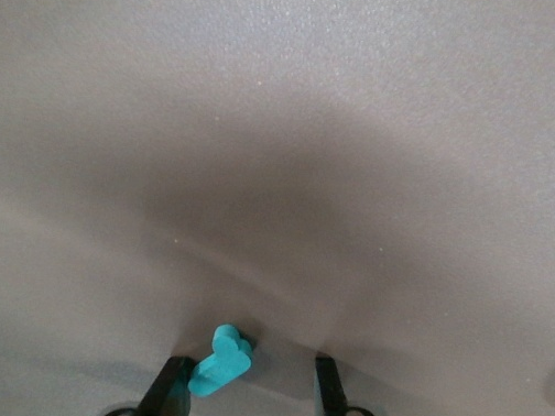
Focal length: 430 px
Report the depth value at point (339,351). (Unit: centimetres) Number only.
14.9
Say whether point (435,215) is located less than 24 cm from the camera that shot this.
Yes
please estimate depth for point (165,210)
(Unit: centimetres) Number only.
13.4
